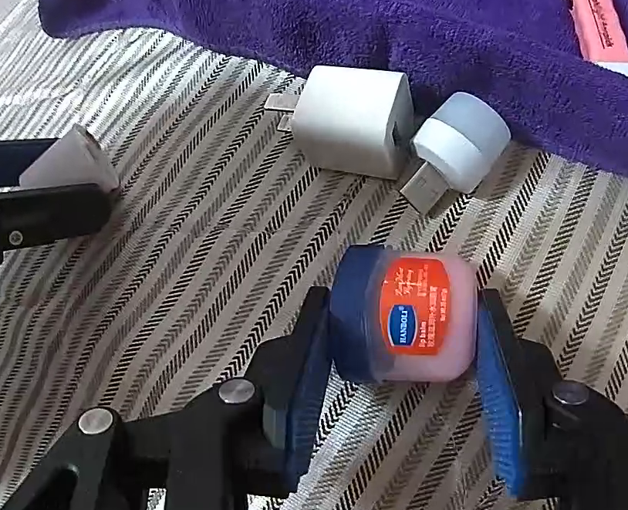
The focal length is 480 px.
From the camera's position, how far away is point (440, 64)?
120 millimetres

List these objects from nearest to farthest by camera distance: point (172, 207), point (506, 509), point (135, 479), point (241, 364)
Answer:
1. point (135, 479)
2. point (506, 509)
3. point (241, 364)
4. point (172, 207)

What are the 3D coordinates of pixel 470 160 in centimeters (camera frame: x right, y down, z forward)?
(4.1, -2.5, 11.9)

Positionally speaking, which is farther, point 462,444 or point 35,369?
point 35,369

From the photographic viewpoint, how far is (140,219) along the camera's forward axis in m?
0.164

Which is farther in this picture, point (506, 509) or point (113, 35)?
point (113, 35)

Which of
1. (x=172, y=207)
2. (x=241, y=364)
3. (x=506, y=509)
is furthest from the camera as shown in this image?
(x=172, y=207)

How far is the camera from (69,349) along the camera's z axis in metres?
0.154

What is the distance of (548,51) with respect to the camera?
99 millimetres

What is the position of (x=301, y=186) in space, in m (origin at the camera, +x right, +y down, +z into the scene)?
(-0.004, -0.022, 0.150)

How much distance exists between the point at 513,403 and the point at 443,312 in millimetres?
34

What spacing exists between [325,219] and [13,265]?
139 mm

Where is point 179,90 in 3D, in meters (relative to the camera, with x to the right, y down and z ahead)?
(-0.057, -0.064, 0.181)

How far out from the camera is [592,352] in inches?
4.33

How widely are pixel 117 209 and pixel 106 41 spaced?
0.340 feet

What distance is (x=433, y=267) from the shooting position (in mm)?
113

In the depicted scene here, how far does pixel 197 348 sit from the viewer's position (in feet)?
0.465

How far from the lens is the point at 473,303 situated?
4.31 inches

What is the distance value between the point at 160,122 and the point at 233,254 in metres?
0.069

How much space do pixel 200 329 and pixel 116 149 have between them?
0.086 meters

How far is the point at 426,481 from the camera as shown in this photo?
11.2 centimetres

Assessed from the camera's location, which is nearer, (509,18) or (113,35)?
(509,18)

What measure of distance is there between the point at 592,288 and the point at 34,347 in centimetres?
19.3
